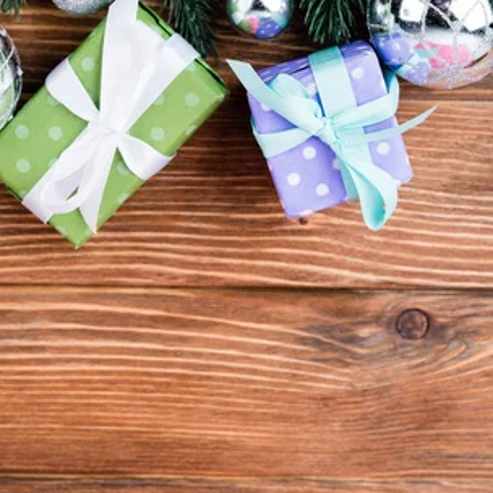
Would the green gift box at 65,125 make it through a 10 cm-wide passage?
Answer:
Yes.
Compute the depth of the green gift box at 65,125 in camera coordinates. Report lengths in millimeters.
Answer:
Estimated at 587 mm.
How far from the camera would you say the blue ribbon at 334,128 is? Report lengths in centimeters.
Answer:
The depth is 58.2 cm.
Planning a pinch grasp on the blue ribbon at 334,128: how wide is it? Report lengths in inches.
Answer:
Something like 2.8 in.
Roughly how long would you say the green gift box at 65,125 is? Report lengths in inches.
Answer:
It's 4.5 in long.
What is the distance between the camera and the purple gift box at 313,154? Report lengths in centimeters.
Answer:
The camera is 59.1 cm from the purple gift box at 313,154.
